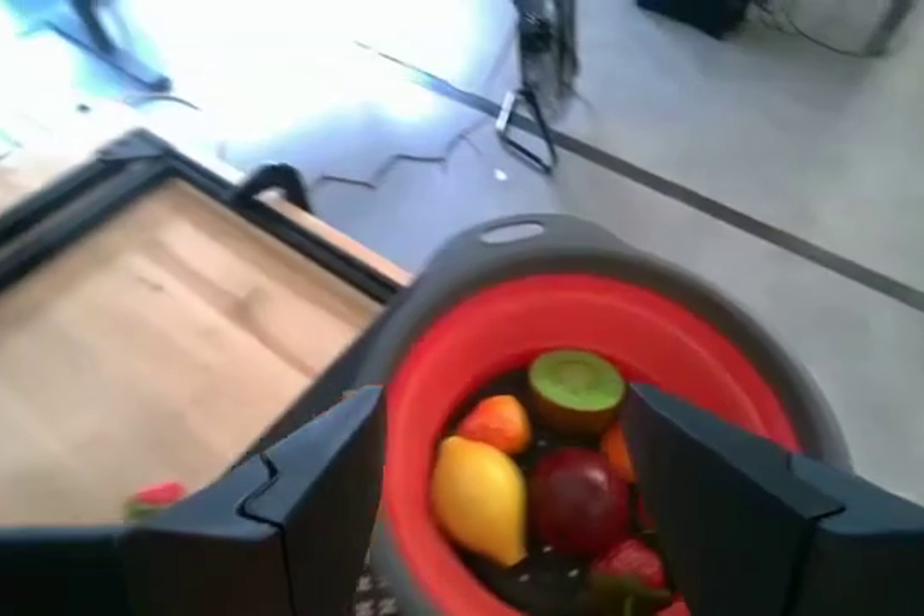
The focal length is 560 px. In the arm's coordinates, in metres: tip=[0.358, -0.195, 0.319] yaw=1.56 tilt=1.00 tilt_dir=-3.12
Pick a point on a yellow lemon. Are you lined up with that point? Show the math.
Yellow lemon: at (479, 497)
Where the gripper would land if lowered vertically: (507, 580)
Gap right in the picture ≈ -0.010 m
Gap up in the picture ≈ 0.032 m
Picture right, in the arm's axes = (cos(yaw), sin(yaw)) = (cos(1.56), sin(1.56)) = (0.011, 1.000)
Picture up, in the arm's axes = (-sin(yaw), cos(yaw)) = (-1.000, 0.011)
Move = gap right · picture right + gap up · picture up = -0.010 · (0.011, 1.000) + 0.032 · (-1.000, 0.011) = (-0.032, -0.010) m
New position = tip + move = (0.358, -0.195) + (-0.032, -0.010) = (0.326, -0.205) m
Length of the move = √((-0.032)² + (-0.010)²) = 0.034 m
Lined up (within 0.02 m)? 0.034 ≥ 0.02, so no
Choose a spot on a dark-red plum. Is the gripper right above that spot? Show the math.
Dark-red plum: at (579, 502)
Where the gripper would land if lowered vertically: (507, 580)
Gap right in the picture ≈ 0.033 m
Gap up in the picture ≈ 0.027 m
Picture right, in the arm's axes = (cos(yaw), sin(yaw)) = (cos(1.56), sin(1.56)) = (0.011, 1.000)
Picture up, in the arm's axes = (-sin(yaw), cos(yaw)) = (-1.000, 0.011)
Move = gap right · picture right + gap up · picture up = 0.033 · (0.011, 1.000) + 0.027 · (-1.000, 0.011) = (-0.027, 0.033) m
New position = tip + move = (0.358, -0.195) + (-0.027, 0.033) = (0.331, -0.162) m
Length of the move = √((-0.027)² + 0.033²) = 0.043 m
Lined up (within 0.02 m)? 0.043 ≥ 0.02, so no
